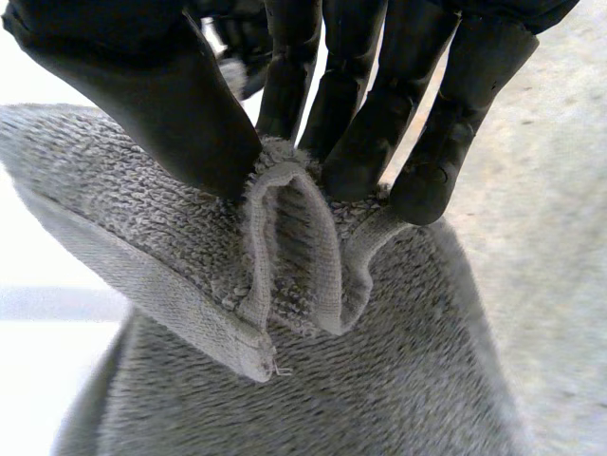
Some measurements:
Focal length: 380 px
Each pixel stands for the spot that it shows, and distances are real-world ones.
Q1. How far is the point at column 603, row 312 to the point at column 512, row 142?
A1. Estimated: 11.0 inches.

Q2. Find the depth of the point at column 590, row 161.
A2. Somewhere near 21.0 inches.

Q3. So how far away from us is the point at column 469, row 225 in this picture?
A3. Looks like 24.5 inches.

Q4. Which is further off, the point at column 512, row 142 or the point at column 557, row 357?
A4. The point at column 512, row 142 is the more distant one.

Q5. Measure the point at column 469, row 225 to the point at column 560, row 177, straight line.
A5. About 5.8 inches apart.

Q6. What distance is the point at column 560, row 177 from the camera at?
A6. Depth: 21.8 inches.

